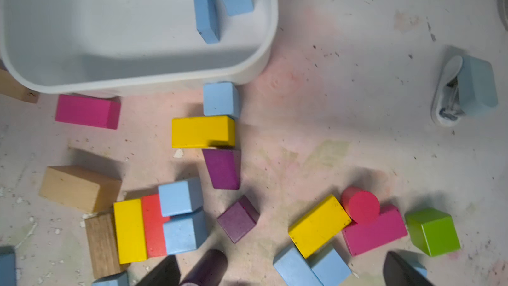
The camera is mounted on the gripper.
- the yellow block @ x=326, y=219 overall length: 0.059 m
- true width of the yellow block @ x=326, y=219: 0.033 m
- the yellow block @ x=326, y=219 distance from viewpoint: 0.216 m
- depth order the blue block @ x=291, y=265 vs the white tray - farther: The white tray
